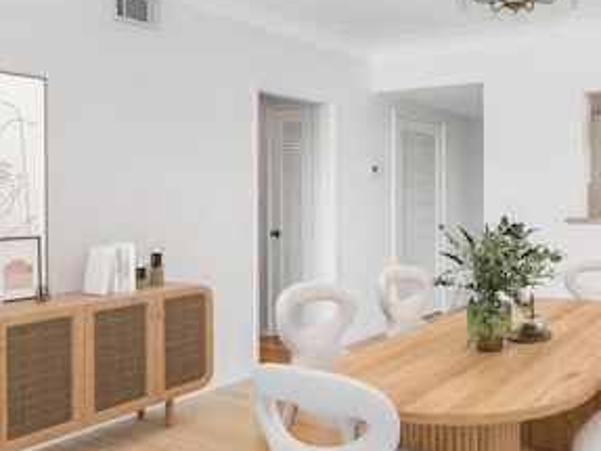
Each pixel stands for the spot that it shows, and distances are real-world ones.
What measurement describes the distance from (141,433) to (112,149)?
151 cm

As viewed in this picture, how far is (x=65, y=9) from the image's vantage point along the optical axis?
3.70 metres

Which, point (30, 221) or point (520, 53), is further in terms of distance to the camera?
point (520, 53)

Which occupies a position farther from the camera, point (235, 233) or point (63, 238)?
point (235, 233)

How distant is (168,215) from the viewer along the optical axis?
13.8 feet

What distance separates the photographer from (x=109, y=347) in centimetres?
349

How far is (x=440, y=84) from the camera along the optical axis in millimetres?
5304

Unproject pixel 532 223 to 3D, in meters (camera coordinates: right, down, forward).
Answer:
(1.74, -0.01, 4.86)

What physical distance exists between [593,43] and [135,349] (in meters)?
3.54

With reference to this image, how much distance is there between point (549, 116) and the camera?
473cm

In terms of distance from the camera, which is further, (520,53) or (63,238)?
(520,53)

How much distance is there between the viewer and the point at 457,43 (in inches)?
203

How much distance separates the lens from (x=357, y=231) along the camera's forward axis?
5.62 metres

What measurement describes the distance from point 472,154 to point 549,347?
5.49 meters

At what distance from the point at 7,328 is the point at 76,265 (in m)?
0.69

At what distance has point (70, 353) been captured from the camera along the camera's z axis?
3.34 meters

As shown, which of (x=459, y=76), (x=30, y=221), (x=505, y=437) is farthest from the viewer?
(x=459, y=76)

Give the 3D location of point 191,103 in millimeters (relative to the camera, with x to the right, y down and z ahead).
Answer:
(-633, -745, 4317)

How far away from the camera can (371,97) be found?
577 cm

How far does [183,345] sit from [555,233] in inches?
106

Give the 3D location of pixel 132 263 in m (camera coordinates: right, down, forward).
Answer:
(-0.81, 0.18, 3.65)

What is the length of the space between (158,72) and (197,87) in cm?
29

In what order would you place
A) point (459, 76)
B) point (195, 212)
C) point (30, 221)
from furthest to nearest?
point (459, 76)
point (195, 212)
point (30, 221)
